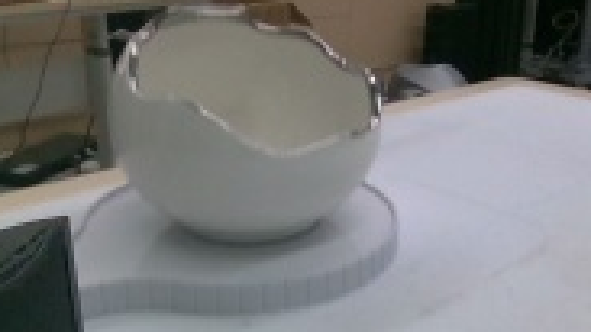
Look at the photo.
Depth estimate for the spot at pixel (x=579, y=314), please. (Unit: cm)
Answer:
30.9
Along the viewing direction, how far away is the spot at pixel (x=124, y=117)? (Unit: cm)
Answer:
32.7
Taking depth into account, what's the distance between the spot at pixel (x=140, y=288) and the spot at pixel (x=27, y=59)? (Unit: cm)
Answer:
176.3
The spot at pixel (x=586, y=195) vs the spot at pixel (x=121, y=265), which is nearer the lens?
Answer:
spot at pixel (x=121, y=265)
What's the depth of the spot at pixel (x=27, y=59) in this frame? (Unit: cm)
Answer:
192.6
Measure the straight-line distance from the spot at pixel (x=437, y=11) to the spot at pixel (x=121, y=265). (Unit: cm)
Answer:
320.8
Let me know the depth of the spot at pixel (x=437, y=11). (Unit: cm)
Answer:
334.7
